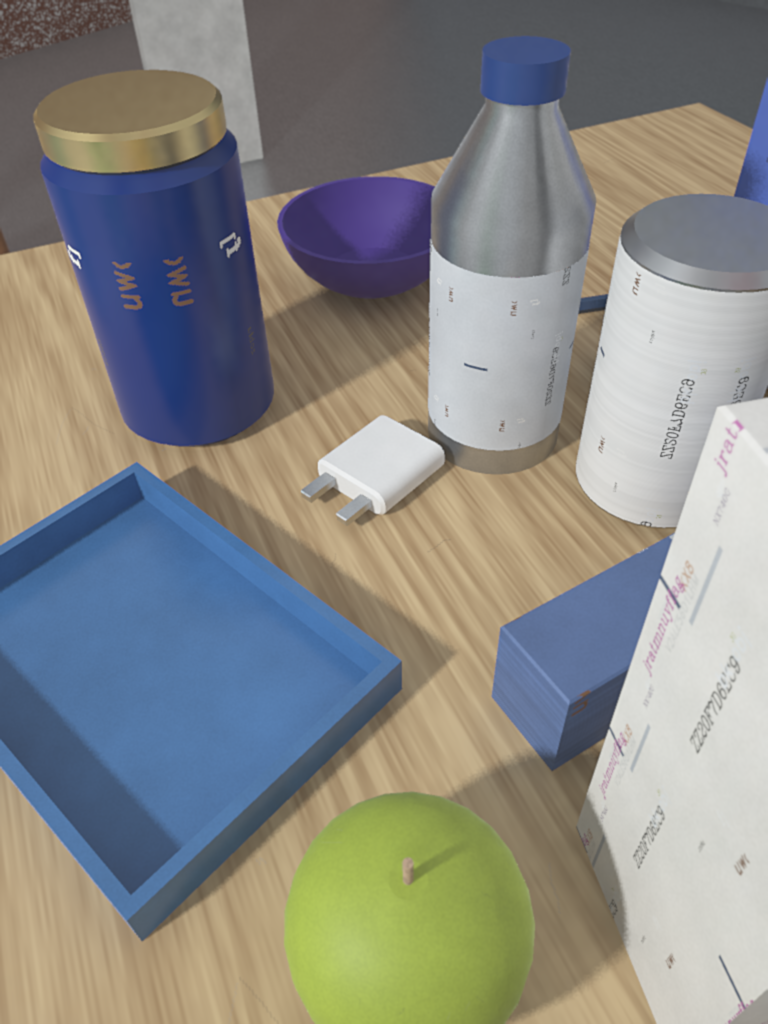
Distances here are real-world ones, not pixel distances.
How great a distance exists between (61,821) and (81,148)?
231 millimetres

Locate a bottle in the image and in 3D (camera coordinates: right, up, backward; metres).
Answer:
(508,266), at (0.046, 0.092, -0.305)

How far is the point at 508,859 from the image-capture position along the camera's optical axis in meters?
0.21

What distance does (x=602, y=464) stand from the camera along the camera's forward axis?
0.34m

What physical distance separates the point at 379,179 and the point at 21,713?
0.38m

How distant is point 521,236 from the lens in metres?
0.30

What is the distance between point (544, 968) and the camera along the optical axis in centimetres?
23.5

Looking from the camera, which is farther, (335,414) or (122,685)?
(335,414)

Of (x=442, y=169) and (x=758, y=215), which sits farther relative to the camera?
(x=442, y=169)

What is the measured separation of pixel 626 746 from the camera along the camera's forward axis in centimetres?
20.9

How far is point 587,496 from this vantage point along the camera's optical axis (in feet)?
1.19

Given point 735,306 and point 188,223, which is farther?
point 188,223

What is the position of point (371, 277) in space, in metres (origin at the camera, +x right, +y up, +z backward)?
(-0.007, 0.129, -0.450)

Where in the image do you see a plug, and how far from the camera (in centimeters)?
(376, 468), 36.5 centimeters

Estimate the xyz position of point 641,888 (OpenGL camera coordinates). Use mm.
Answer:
(68, -100, -217)

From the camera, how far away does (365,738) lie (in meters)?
0.29

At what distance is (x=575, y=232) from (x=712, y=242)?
4.9 centimetres

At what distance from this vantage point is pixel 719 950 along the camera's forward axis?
17.8 centimetres

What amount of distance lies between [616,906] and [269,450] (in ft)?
0.81
